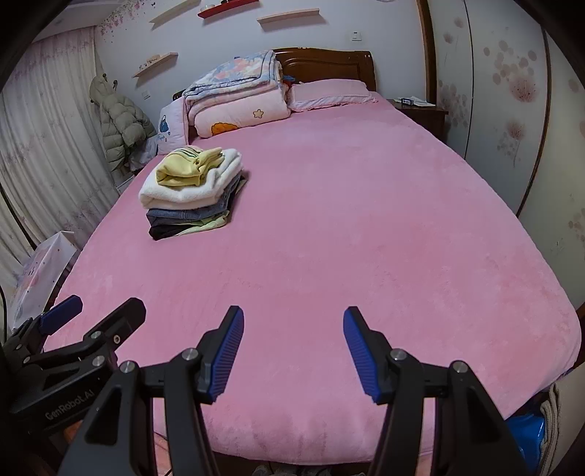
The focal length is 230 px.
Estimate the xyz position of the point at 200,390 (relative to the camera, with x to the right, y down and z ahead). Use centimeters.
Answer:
(-3.3, 5.0, 6.5)

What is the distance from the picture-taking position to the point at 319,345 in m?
0.31

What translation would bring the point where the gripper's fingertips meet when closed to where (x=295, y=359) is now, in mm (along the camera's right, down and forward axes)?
(4, 121, 174)

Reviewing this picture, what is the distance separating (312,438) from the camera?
0.715 feet

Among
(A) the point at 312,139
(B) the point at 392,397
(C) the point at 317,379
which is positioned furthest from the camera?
(A) the point at 312,139

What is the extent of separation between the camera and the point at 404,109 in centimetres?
126.3

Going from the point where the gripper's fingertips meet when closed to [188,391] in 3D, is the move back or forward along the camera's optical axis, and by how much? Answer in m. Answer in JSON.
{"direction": "back", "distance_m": 0.069}

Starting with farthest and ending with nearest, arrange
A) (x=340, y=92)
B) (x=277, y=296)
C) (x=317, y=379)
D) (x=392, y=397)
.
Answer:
1. (x=340, y=92)
2. (x=277, y=296)
3. (x=317, y=379)
4. (x=392, y=397)

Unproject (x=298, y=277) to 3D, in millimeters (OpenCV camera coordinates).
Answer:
(12, 46, 411)

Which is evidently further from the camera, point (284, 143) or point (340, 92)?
point (340, 92)

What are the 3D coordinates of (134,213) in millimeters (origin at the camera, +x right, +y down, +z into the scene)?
(-694, -170, 794)

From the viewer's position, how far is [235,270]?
0.45 m

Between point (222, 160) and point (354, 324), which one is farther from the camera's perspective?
point (222, 160)

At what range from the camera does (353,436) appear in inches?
8.26

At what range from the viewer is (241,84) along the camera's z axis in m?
1.05

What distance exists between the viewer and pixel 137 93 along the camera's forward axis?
144.2cm

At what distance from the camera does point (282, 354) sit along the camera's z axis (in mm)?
312

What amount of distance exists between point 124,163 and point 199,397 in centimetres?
227.7

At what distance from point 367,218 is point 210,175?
416 mm

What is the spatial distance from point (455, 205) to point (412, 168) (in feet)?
0.69

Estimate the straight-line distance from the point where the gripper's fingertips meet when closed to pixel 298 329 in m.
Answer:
0.22

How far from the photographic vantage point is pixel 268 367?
301 millimetres

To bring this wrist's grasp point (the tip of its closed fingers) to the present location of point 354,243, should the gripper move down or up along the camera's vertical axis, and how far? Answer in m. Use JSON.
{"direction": "up", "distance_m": 0.054}

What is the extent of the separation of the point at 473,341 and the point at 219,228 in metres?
0.62

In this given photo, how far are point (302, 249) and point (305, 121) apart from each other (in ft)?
3.31

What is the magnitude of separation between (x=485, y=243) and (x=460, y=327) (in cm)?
23.2

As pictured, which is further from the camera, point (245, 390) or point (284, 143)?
point (284, 143)
